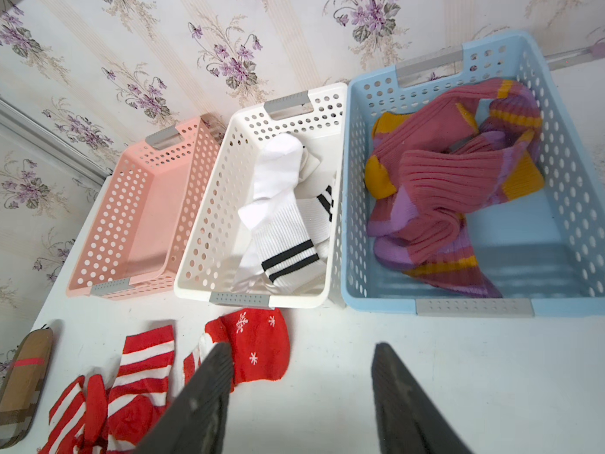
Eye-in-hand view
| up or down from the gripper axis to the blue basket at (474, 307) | down |
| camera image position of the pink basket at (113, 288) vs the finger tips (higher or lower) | higher |
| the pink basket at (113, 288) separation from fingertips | 43 cm |
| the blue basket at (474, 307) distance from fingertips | 19 cm |
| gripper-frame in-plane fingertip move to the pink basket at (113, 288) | 27 cm left, 21 cm down |
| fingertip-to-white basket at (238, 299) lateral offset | 6 cm left |
